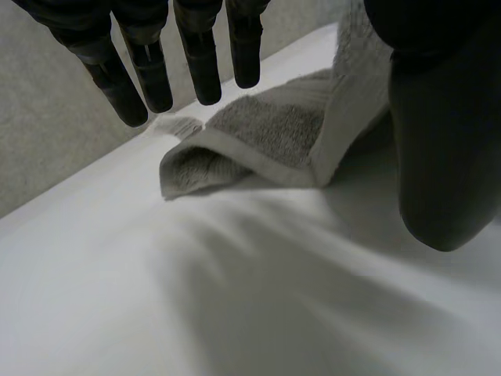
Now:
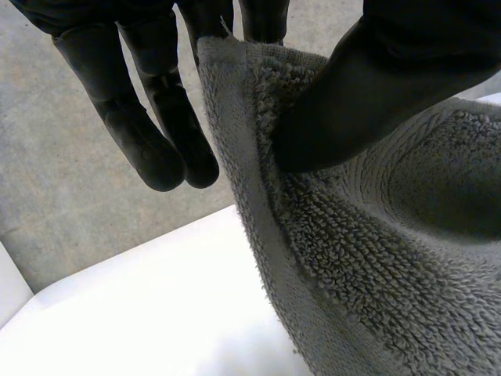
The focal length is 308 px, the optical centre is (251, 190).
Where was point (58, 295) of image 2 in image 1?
out of view
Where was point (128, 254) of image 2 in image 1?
out of view
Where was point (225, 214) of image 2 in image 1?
[74, 180]
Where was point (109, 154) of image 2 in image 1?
out of view
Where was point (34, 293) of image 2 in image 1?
out of view
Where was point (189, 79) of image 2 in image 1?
out of view
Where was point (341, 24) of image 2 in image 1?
out of view
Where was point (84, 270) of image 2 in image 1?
out of view
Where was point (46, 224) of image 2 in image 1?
out of view
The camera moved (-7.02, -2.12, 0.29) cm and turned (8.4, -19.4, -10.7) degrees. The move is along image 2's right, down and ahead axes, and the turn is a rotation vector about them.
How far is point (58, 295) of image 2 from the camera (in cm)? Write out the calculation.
In image 1: out of view, so can't triangulate
Depth ≈ 57.8 cm
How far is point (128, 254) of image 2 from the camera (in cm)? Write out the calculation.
In image 1: out of view, so can't triangulate
Depth ≈ 65.3 cm
